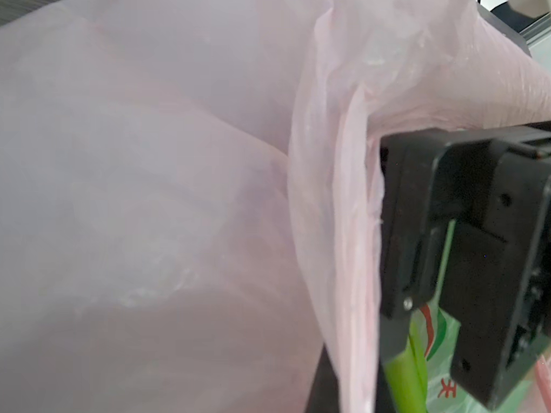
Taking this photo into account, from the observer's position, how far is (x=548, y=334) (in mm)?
107

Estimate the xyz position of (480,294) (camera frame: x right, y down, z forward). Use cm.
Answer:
(5.6, 2.3, 9.4)

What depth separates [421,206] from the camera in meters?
0.086

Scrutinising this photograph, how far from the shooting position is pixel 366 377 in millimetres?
73

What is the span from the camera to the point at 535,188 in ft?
0.250

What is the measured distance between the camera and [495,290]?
0.295 feet

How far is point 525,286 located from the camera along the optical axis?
0.278 ft

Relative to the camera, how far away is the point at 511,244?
0.084 m

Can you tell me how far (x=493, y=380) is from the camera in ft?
0.313

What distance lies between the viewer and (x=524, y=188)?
0.079 meters
